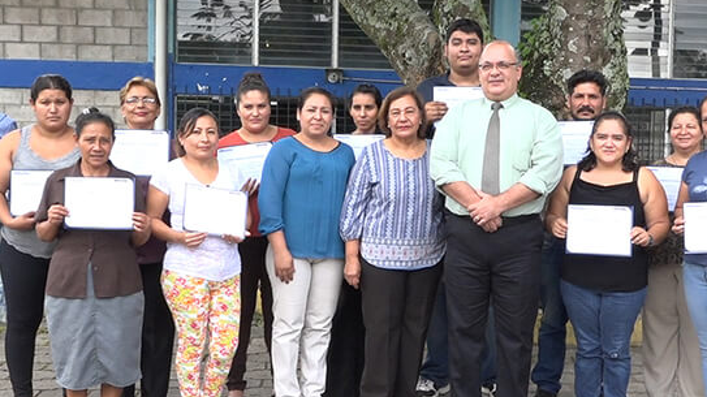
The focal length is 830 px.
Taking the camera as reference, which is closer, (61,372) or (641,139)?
(61,372)

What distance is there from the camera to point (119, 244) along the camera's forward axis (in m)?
4.12

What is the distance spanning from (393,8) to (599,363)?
11.0 feet

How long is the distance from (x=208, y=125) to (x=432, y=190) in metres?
1.21

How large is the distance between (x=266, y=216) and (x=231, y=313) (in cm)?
54

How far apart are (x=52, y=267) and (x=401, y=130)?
185cm

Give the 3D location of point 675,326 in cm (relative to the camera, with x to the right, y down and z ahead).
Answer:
(182, 72, 461)

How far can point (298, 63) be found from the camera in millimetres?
9754

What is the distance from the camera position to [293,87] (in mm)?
9516

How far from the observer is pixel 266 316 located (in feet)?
16.3

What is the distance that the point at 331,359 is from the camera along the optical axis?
502 cm

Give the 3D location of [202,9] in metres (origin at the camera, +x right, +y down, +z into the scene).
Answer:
(-1.72, -2.16, 9.69)

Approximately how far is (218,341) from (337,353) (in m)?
0.89

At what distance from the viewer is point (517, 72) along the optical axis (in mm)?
4280

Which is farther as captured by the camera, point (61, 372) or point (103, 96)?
point (103, 96)

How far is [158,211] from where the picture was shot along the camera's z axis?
169 inches

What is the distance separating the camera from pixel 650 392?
4690mm

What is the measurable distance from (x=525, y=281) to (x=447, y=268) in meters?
0.41

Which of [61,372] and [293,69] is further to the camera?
[293,69]

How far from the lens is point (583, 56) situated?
5.69 metres

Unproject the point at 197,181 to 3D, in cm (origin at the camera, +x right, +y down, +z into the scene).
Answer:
(-80, -9, 434)
